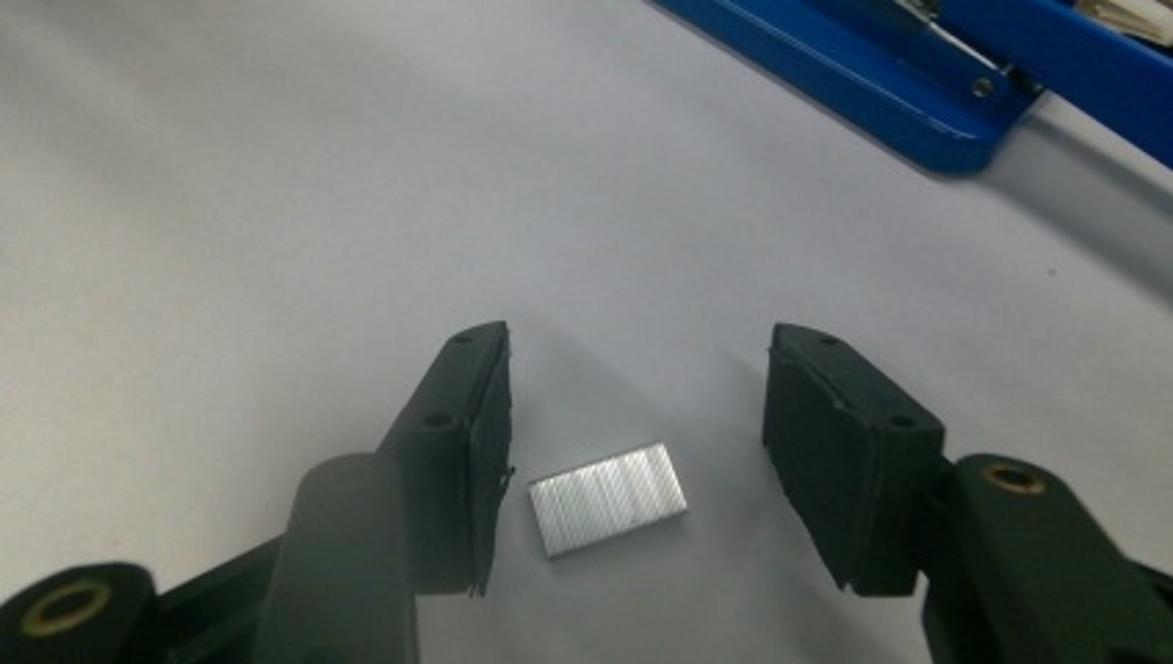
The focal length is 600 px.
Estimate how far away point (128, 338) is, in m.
0.118
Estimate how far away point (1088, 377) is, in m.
0.115
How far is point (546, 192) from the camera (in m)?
0.131
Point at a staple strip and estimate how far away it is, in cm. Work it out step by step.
Pixel: (610, 496)
Opposite edges: (538, 521), (677, 475)
Apparent size = sqrt((677 - 538)^2 + (521 - 475)^2) = 146 px
Real size: about 2.6 cm
Distance from the camera = focal length * real size / apparent size = 600 * 2.6 / 146 = 10.7 cm
